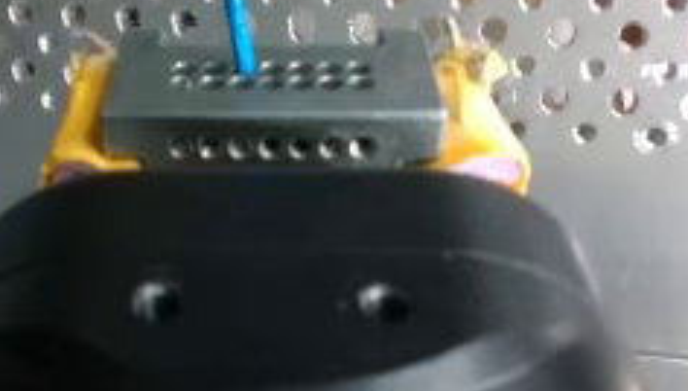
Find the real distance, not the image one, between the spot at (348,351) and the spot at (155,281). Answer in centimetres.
1.9 cm
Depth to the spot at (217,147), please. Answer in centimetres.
12.3 cm
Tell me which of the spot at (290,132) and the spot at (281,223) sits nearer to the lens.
The spot at (281,223)
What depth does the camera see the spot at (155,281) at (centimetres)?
7.8 cm
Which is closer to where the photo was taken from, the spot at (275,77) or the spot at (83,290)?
The spot at (83,290)
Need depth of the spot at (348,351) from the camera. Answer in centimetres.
7.2 cm
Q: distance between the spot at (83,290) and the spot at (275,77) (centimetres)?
5.8 cm
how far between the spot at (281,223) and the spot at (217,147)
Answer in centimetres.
3.9 cm
